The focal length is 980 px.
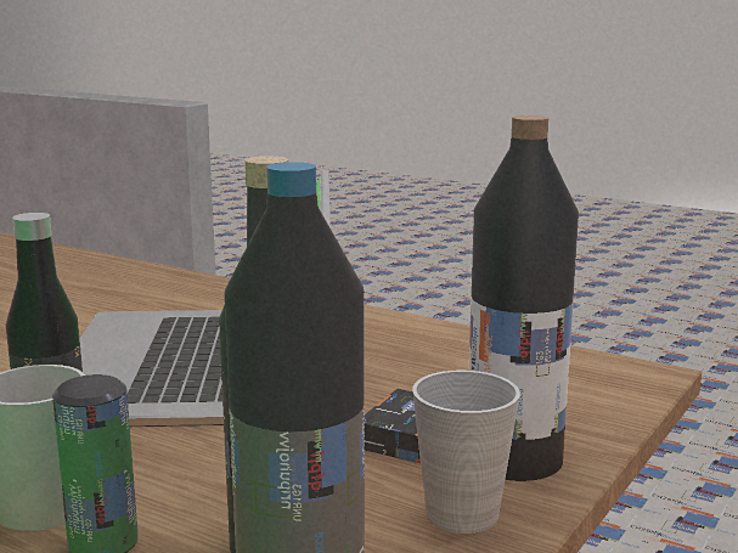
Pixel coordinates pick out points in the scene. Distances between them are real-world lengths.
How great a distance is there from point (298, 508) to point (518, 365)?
282 millimetres

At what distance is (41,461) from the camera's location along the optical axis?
764 millimetres

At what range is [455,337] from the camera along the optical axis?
3.961 ft

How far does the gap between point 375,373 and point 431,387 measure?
29.6 cm

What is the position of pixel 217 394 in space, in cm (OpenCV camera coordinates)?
(-15.7, 12.2, 100.9)

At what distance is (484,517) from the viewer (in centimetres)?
77.5

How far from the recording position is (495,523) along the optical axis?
2.591 feet

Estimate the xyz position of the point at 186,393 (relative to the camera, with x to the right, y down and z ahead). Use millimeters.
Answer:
(-188, 120, 1009)

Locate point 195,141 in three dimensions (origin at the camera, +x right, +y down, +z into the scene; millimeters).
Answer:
(-381, -296, 2145)

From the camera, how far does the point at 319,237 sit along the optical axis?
59.2cm

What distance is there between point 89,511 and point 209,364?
376mm

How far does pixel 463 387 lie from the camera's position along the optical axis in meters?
0.81

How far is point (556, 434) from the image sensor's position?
859 mm

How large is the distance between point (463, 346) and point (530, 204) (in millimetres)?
407

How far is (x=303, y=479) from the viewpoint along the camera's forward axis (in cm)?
60.8

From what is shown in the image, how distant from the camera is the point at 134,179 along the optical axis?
2238 millimetres

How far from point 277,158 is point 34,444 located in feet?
0.98
